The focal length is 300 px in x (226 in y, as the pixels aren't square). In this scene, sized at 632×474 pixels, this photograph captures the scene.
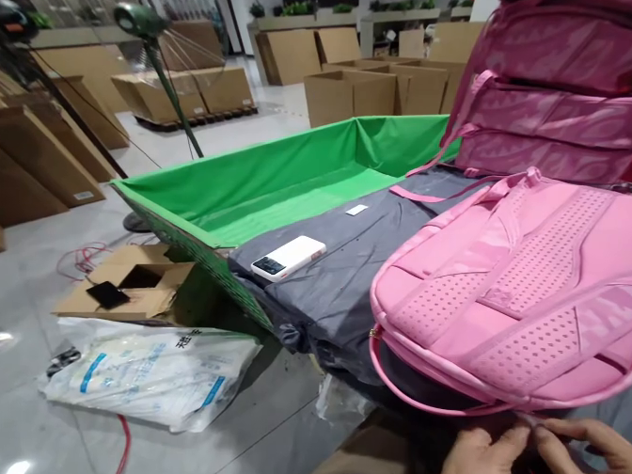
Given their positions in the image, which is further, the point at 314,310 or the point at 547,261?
the point at 314,310

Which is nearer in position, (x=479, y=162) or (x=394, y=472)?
(x=394, y=472)

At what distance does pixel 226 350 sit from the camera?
0.990 m

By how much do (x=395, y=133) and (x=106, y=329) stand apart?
2.109 metres

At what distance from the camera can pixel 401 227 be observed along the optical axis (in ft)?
2.173

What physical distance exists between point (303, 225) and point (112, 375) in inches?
38.00

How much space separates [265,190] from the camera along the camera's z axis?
219.9 cm

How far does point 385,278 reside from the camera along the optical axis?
0.371m

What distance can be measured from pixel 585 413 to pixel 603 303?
196mm

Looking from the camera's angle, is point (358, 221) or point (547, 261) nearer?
point (547, 261)

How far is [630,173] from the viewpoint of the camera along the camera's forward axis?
28.06 inches

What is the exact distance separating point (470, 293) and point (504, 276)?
80mm

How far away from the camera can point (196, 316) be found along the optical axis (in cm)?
108.6

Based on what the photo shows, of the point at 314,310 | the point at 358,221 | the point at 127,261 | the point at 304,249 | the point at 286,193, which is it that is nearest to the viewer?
the point at 314,310

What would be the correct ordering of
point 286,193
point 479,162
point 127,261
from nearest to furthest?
point 479,162, point 127,261, point 286,193

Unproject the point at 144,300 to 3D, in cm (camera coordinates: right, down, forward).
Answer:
(-58.8, 29.3, 104.5)

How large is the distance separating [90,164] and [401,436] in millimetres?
3140

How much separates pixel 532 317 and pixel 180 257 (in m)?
1.236

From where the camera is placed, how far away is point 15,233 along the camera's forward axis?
7.837ft

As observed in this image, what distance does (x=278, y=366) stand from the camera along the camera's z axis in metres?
1.062

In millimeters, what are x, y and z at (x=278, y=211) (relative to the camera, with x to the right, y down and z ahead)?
(-244, -224, 2110)

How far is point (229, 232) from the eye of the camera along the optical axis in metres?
1.725

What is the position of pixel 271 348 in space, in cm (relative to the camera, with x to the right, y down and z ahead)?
(-17.9, 58.2, 111.4)
